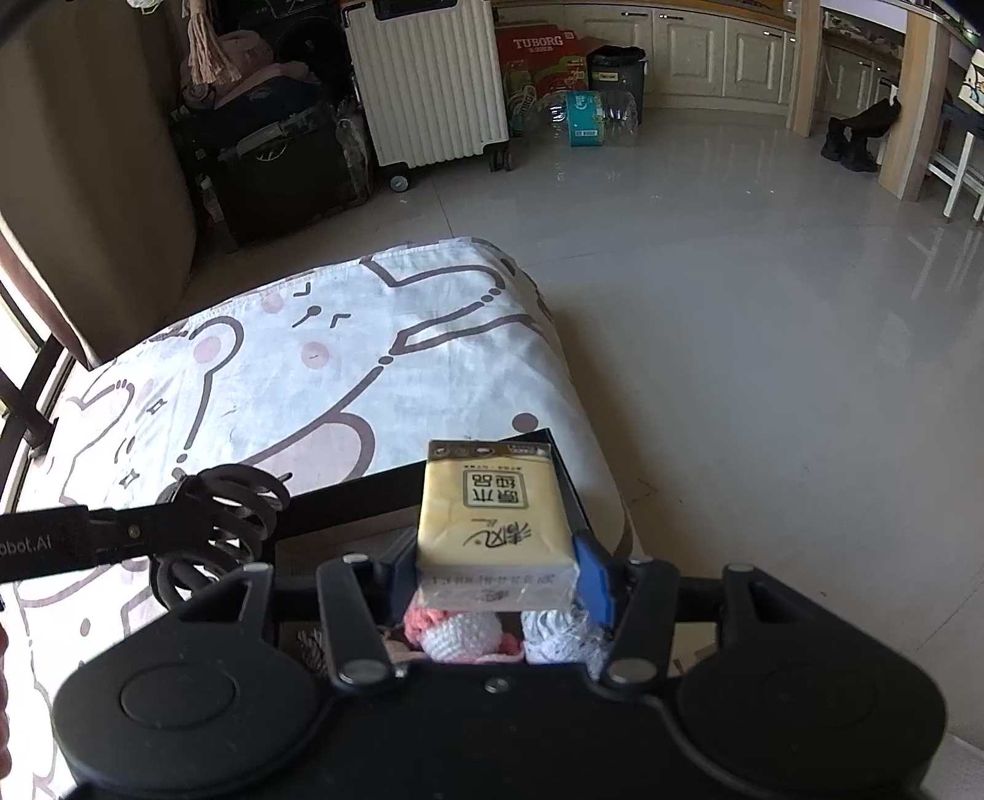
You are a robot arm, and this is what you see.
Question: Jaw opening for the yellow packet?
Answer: 4 cm

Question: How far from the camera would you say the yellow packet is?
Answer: 13 cm

